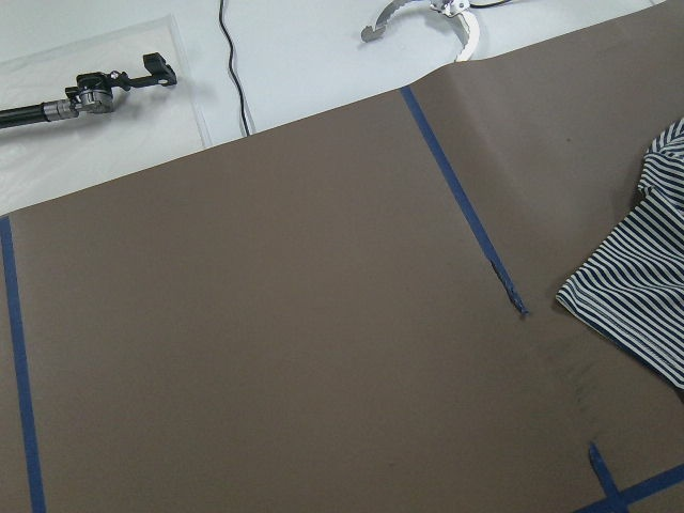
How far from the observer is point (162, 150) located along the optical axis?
1.988ft

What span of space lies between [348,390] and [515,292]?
0.163m

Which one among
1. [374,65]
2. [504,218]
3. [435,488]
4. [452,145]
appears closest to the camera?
[435,488]

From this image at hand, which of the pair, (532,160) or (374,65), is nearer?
(532,160)

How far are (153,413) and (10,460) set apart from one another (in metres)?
0.115

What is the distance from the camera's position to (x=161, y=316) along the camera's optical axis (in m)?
0.424

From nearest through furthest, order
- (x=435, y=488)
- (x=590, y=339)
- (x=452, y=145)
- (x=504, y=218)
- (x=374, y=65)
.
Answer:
(x=435, y=488) < (x=590, y=339) < (x=504, y=218) < (x=452, y=145) < (x=374, y=65)

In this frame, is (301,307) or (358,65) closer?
(301,307)

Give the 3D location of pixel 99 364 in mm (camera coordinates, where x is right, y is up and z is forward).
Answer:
(-201, -87, 411)

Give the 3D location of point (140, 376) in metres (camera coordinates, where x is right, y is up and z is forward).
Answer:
(-0.165, -0.096, 0.406)

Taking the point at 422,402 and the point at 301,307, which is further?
the point at 301,307

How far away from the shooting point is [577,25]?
65.6cm

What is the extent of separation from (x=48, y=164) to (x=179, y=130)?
0.161 m

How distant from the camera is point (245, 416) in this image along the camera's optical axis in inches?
15.45

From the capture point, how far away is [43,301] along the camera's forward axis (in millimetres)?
432

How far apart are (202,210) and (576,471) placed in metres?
0.377

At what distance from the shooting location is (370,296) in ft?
1.392

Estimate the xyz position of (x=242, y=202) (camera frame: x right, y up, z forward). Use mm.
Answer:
(-93, 53, 461)

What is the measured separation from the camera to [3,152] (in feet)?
2.005

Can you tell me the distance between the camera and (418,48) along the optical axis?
65.0 centimetres

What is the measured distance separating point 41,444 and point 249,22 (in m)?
0.559

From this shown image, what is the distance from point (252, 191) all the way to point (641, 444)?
15.02 inches

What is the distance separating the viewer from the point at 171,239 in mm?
450
